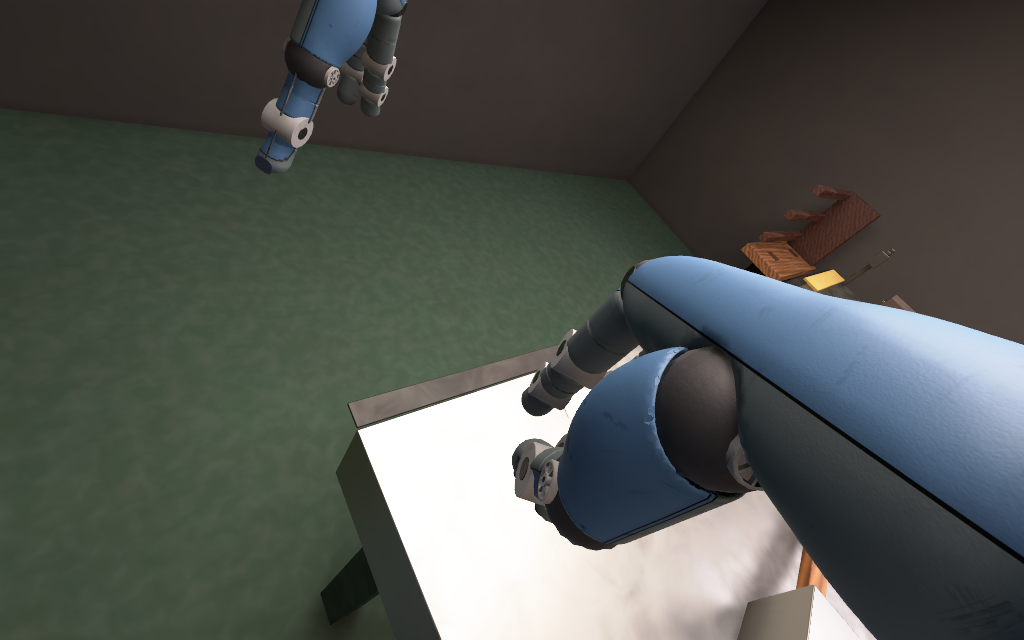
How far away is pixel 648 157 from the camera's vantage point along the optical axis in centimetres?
342.5

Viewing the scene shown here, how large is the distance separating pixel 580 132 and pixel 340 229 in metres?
1.810

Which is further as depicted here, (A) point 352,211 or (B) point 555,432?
(A) point 352,211

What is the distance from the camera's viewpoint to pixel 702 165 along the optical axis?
10.248 feet

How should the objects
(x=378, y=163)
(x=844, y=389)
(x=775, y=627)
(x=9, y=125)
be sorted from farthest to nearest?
(x=378, y=163)
(x=9, y=125)
(x=775, y=627)
(x=844, y=389)

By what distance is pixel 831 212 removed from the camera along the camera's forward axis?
2425 millimetres

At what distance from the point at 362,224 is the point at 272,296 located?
533 millimetres

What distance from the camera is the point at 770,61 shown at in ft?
8.918

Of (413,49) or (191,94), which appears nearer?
(191,94)

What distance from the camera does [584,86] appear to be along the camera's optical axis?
248.8 centimetres

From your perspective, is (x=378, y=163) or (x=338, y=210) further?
(x=378, y=163)

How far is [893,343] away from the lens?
0.253 feet

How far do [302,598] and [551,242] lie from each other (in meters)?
1.919

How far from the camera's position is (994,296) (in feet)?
7.087

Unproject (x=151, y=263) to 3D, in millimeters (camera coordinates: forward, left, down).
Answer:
(1251, 1061, -166)

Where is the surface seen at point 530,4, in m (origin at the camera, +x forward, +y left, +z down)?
(1.921, -0.084, -1.426)

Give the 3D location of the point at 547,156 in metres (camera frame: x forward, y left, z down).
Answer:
(2.826, -0.236, -1.088)

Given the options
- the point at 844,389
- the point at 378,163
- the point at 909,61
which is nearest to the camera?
the point at 844,389

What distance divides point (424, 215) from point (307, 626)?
158.3cm

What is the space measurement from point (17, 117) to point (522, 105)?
6.548ft

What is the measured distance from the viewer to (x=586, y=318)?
6.901 feet

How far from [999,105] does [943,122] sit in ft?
0.627

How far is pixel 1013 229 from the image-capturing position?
2.082 metres
